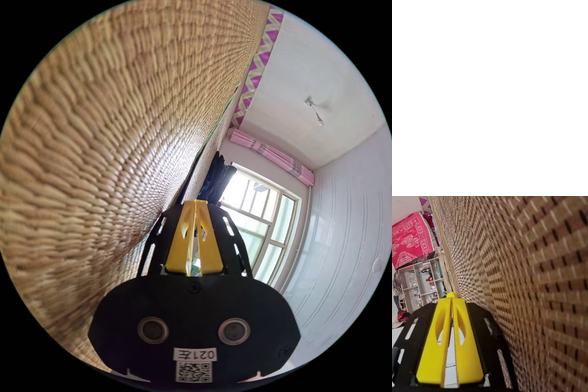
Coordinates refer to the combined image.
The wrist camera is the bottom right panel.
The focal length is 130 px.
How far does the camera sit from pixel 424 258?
9.070 ft

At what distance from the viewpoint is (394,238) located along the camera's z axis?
2448 mm

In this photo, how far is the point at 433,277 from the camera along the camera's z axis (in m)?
2.985

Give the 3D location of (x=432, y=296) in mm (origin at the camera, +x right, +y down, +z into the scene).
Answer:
(-1433, 50, 3109)

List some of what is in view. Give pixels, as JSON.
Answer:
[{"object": "woven mat", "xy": [564, 234]}]

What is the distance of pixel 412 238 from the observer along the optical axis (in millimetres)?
2489

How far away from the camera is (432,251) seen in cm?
259.8

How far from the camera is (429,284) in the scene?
3.032m

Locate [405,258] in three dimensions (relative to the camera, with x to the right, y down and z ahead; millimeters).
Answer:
(-1889, -860, 2571)

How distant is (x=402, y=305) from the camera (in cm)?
284.1

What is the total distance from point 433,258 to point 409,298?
122.1 centimetres

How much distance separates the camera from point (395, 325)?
2.403m

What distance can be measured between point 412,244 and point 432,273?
0.838 meters

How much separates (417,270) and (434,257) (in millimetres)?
587
